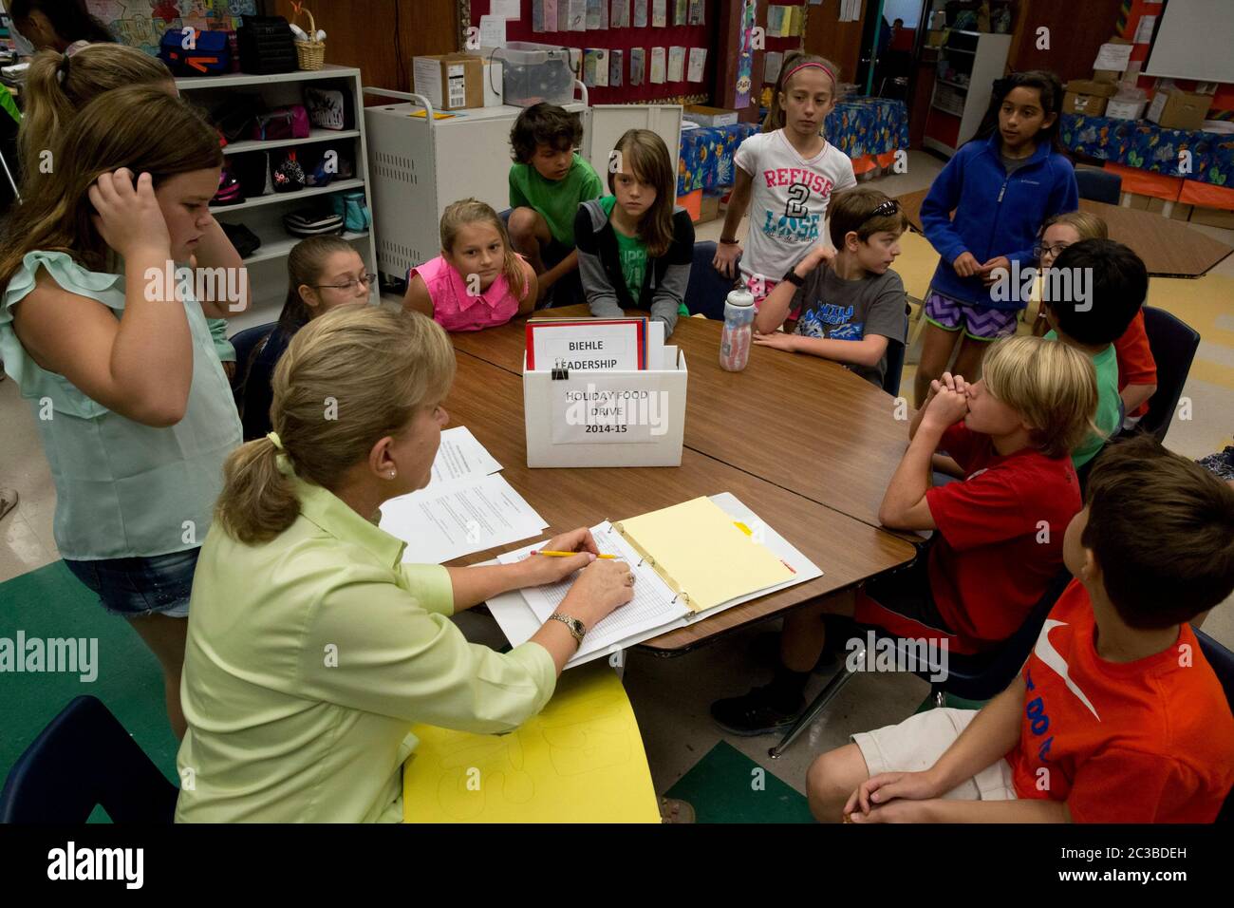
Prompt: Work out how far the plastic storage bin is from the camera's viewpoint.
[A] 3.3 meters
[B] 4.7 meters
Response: B

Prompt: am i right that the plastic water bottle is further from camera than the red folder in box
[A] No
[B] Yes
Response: B

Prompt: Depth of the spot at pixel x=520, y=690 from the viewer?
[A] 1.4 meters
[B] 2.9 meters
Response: A

